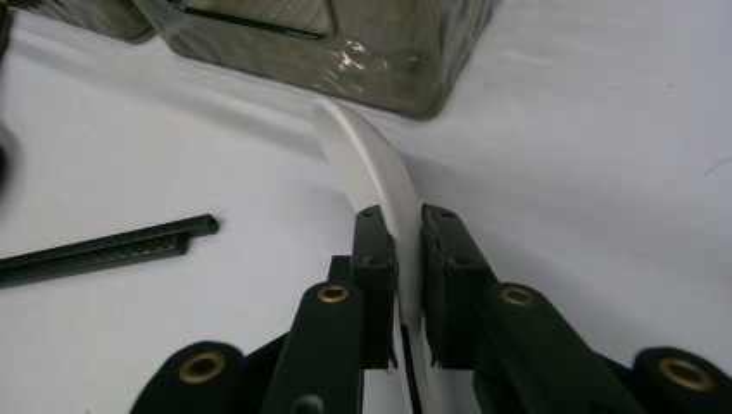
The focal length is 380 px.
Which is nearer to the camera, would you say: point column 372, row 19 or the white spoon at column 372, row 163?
the white spoon at column 372, row 163
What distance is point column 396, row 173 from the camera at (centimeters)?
10 centimeters
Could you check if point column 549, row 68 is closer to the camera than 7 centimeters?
nope
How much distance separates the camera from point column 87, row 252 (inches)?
6 inches
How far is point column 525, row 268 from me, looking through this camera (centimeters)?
12 centimeters
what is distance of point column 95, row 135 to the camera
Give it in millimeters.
175 millimeters
